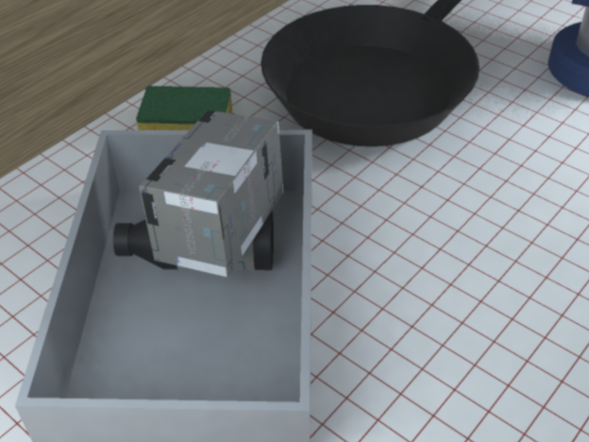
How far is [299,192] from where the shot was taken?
782 mm

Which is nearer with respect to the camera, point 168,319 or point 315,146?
point 168,319

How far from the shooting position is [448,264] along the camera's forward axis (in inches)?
28.13

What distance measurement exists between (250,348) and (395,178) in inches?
9.97

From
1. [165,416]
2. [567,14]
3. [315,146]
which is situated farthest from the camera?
[567,14]

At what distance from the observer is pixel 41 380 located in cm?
56.1

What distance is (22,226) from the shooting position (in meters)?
0.76

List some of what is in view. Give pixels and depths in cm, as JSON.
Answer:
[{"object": "pan", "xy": [372, 70], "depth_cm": 92.8}, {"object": "box", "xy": [213, 192], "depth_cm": 58.4}, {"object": "sponge", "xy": [179, 106], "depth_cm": 83.7}]

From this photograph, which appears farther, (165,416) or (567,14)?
(567,14)

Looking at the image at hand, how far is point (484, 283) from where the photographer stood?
698 millimetres

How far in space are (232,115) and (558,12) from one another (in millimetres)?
555

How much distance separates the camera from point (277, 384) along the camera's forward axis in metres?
0.62

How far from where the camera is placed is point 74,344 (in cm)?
63.8

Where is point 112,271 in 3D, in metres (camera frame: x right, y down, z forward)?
(-0.165, 0.046, 0.710)

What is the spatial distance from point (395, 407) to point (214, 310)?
175 millimetres

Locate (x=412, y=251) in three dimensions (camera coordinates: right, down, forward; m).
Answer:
(0.109, 0.028, 0.727)

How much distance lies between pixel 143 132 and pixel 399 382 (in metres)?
0.33

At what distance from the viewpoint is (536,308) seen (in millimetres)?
678
